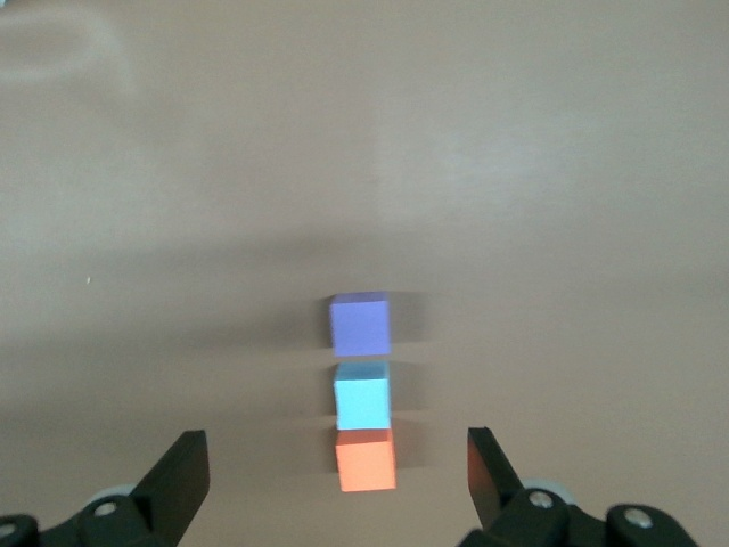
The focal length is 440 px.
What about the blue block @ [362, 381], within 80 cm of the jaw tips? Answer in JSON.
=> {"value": true}
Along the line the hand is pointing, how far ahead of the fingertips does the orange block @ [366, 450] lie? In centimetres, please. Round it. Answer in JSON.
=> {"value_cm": 32}
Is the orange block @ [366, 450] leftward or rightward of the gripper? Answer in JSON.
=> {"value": "right"}
